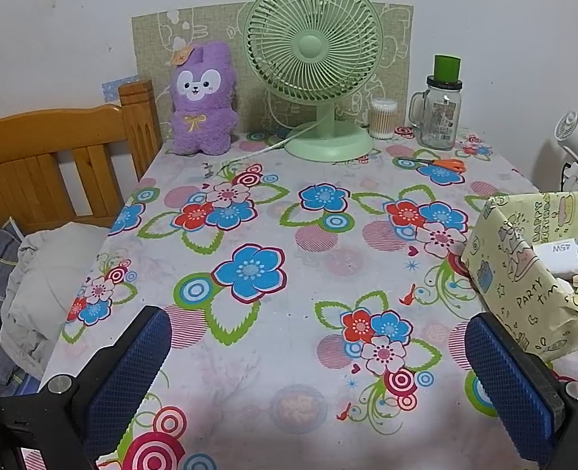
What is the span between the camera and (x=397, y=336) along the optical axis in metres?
0.32

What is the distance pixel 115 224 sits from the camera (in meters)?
0.49

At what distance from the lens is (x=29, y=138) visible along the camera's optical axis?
67.7 cm

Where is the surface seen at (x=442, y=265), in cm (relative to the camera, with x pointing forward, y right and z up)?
(38.8, 18.0, -3.8)

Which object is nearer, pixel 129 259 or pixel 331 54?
pixel 129 259

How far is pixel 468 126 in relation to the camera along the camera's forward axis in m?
0.77

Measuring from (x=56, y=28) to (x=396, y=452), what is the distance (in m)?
0.93

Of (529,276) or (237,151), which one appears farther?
(237,151)

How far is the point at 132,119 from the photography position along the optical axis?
0.68 m

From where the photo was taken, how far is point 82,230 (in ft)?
1.91

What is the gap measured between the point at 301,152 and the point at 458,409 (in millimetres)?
506

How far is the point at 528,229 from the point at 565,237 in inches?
3.12

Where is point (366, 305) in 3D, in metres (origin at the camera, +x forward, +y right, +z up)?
(0.351, 0.078, -0.073)

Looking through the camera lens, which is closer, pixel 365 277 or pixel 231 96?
pixel 365 277

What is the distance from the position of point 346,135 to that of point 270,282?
15.15 inches

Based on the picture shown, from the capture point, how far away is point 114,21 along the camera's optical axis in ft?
1.92

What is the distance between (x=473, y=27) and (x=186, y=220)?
0.73 m

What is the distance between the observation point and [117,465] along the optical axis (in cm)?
21.8

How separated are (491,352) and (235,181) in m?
0.52

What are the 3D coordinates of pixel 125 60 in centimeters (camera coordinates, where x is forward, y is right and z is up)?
(64.1, -36.1, 36.5)

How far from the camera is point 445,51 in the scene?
659 millimetres

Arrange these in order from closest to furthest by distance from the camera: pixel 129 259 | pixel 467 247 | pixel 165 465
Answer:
pixel 165 465 → pixel 467 247 → pixel 129 259

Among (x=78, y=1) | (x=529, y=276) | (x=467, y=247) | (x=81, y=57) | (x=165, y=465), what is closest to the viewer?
(x=165, y=465)
